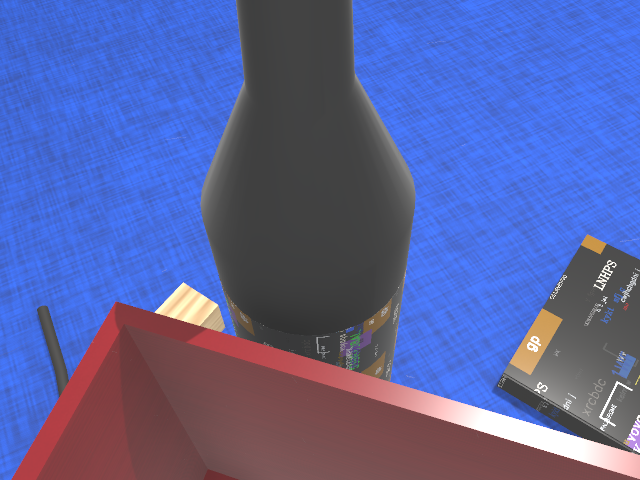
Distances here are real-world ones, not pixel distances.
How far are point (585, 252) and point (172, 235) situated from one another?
0.274 m

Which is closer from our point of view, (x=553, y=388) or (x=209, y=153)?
(x=553, y=388)

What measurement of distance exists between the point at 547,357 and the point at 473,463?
0.567 ft

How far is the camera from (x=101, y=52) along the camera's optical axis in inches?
22.49

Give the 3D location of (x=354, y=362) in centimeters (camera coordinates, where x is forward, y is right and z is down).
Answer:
(26.5, 1.4, 5.0)

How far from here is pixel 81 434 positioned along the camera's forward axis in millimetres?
210

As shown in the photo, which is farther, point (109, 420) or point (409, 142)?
point (409, 142)

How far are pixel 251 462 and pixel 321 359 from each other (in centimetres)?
9.1

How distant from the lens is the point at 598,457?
190mm

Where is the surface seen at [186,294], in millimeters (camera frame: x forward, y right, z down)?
(392, -80, 33)

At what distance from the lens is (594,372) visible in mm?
366

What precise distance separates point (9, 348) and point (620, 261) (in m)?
0.386

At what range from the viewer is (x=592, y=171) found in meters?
0.475

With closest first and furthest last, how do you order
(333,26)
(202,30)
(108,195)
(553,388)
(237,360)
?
(333,26) < (237,360) < (553,388) < (108,195) < (202,30)

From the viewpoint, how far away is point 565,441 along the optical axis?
193 mm

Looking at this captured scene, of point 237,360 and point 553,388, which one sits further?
point 553,388

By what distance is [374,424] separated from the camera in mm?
219

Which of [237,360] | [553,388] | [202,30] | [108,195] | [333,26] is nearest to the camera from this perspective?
[333,26]

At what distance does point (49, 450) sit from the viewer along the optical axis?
0.642ft

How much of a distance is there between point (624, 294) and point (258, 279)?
10.81 inches

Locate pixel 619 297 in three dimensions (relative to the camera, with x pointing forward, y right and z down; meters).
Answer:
(0.394, 0.181, 0.035)

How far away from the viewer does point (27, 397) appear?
0.386 metres

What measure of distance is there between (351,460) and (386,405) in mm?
68
